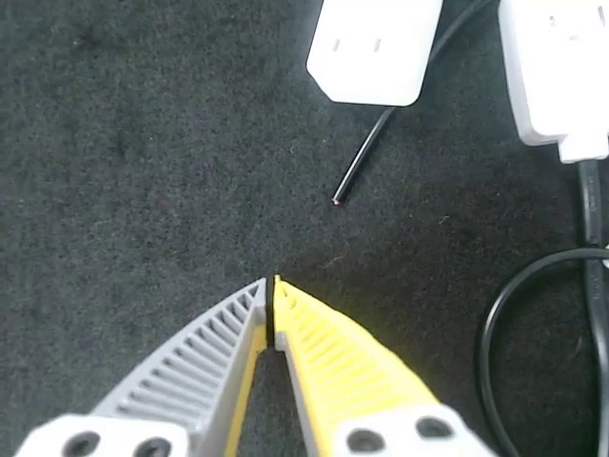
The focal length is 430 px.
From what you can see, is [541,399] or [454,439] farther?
[541,399]

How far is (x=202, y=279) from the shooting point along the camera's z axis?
136 millimetres

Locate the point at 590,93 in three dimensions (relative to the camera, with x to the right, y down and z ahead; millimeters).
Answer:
(80, -35, 117)

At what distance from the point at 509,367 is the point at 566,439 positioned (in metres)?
0.027

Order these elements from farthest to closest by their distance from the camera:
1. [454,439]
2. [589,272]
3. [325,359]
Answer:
[589,272] > [325,359] > [454,439]

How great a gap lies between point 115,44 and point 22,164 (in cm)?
4.9

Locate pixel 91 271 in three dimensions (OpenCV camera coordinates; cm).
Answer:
(-6.4, 1.6, 13.8)

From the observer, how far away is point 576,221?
13.3cm

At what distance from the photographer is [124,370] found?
13.5 centimetres

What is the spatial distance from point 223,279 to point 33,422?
0.242 feet

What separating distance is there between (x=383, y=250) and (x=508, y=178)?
0.146 feet

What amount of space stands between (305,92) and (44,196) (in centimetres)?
9.0

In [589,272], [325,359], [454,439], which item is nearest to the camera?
[454,439]

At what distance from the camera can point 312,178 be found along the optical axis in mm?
137

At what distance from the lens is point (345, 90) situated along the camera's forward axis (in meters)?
0.127

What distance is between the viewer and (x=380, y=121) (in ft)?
0.448

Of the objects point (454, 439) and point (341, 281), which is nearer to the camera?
point (454, 439)

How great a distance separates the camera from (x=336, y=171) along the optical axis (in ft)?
0.449

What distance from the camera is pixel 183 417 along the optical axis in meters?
0.078

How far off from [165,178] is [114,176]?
16 millimetres

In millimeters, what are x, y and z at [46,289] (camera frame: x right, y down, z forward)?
(-79, 21, 138)

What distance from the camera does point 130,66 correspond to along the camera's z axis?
14.2 cm
